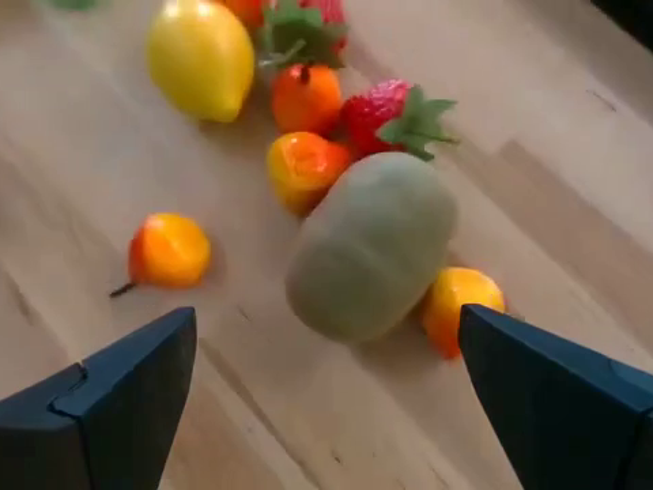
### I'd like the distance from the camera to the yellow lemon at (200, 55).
The yellow lemon at (200, 55) appears at a camera distance of 16.9 cm.

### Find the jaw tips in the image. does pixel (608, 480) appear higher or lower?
Pixel (608, 480) is lower in the image.

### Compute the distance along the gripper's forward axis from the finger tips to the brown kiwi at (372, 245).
The forward distance from the fingertips along the approach axis to the brown kiwi at (372, 245) is 4.3 cm.

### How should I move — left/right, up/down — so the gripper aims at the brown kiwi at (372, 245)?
To face the brown kiwi at (372, 245) head-on, the hand should translate 1.5 cm to the right and 0.3 cm up.

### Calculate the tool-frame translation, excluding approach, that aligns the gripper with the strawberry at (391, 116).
The sideways and vertical offset from the gripper's axis to the strawberry at (391, 116) is 2.6 cm to the right and 4.3 cm up.

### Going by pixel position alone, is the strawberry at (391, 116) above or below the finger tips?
The strawberry at (391, 116) appears above the finger tips in the frame.

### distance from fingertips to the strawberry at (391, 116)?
The gap between the jaw tips and the strawberry at (391, 116) is about 9.2 cm.

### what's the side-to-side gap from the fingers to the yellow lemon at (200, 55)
The left/right displacement of the yellow lemon at (200, 55) relative to the tool tip is 4.7 cm to the left.

